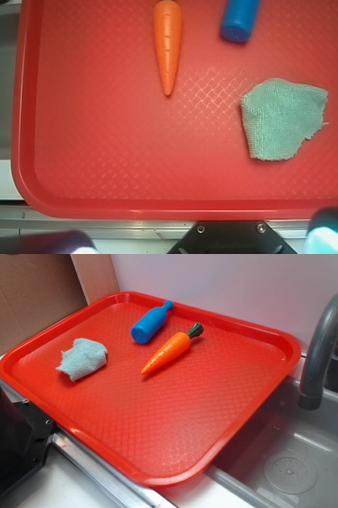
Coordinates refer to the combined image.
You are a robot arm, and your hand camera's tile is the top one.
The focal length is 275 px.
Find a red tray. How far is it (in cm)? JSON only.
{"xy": [122, 173], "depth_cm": 29.4}
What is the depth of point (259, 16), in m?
0.30
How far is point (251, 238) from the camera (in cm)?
28.2
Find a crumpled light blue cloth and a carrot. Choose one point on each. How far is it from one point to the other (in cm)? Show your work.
Crumpled light blue cloth: at (280, 117), depth ≈ 29.3 cm
Carrot: at (167, 34), depth ≈ 28.4 cm
Offset across the image ≈ 14.8 cm
Depth offset = 29.3 − 28.4 = 0.9 cm
Straight-line distance = √(offset across the image² + depth offset²) = √(14.8² + 0.9²) = 14.8 cm
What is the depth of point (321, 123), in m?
0.30
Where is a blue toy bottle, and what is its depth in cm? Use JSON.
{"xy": [242, 0], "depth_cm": 27.6}
